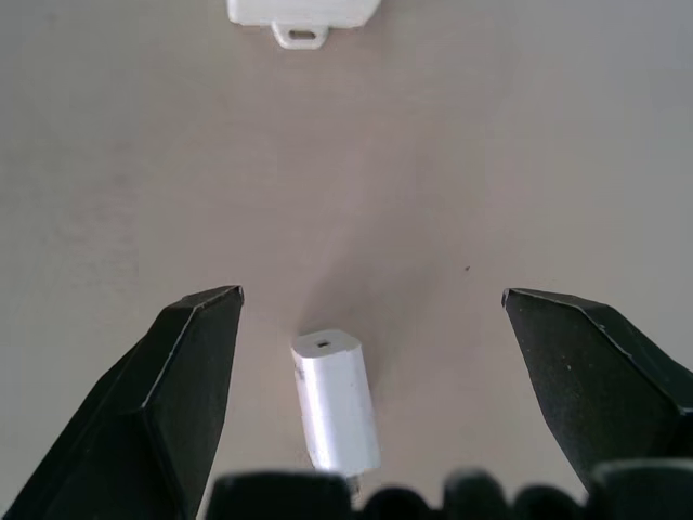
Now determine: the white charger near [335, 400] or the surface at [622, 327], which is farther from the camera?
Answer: the white charger near [335, 400]
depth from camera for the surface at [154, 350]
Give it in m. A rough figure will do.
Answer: 0.07 meters
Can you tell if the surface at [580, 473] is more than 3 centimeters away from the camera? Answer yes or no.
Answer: yes
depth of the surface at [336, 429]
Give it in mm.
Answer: 164 millimeters
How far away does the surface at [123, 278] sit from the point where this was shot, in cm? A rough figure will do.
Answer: 17 centimeters
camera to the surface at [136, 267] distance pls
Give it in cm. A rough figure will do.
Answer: 17 centimeters
